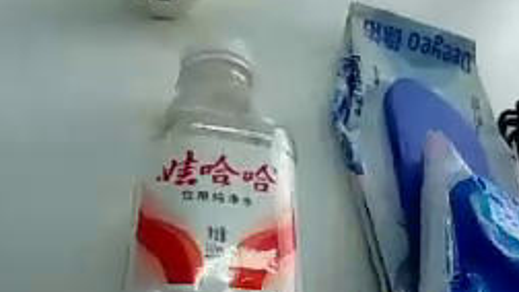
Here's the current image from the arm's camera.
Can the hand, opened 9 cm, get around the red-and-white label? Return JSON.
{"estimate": true}

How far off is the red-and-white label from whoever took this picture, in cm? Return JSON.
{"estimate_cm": 11.6}

